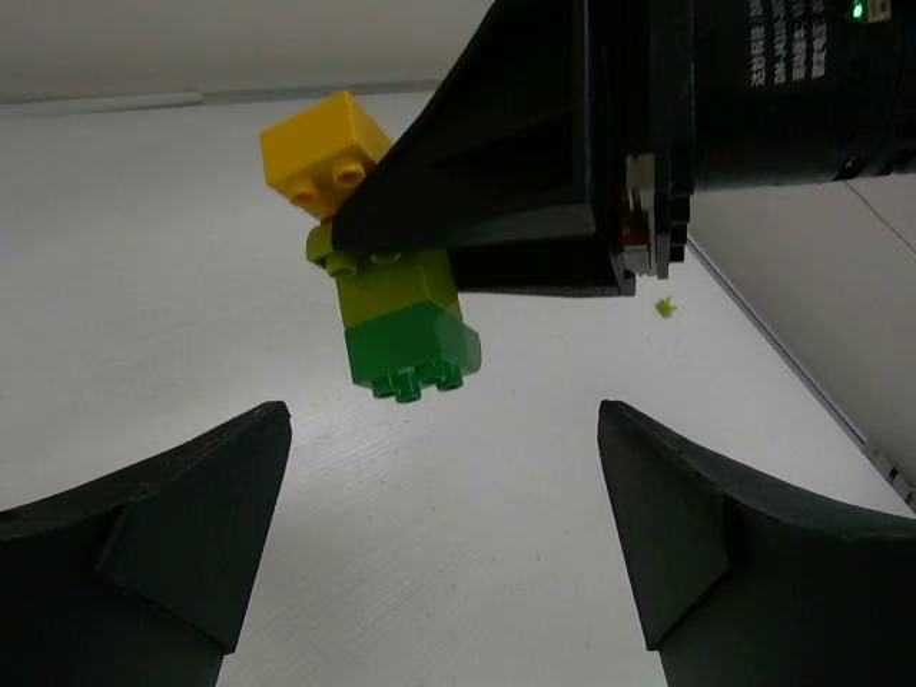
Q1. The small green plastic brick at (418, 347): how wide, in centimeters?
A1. About 2.6 cm

